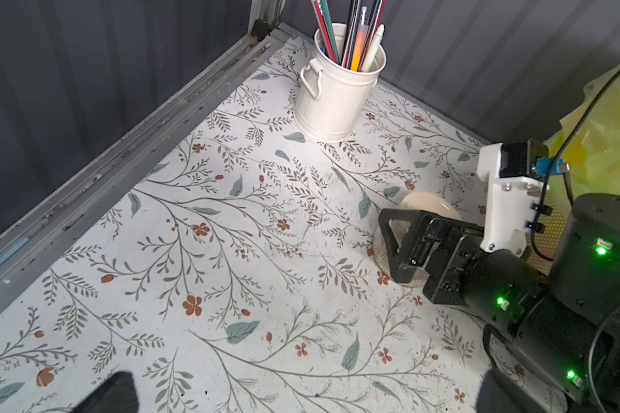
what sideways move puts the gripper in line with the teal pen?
2.4 cm right.
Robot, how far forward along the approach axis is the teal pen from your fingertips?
40.7 cm.
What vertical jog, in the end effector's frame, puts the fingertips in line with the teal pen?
8.6 cm up.
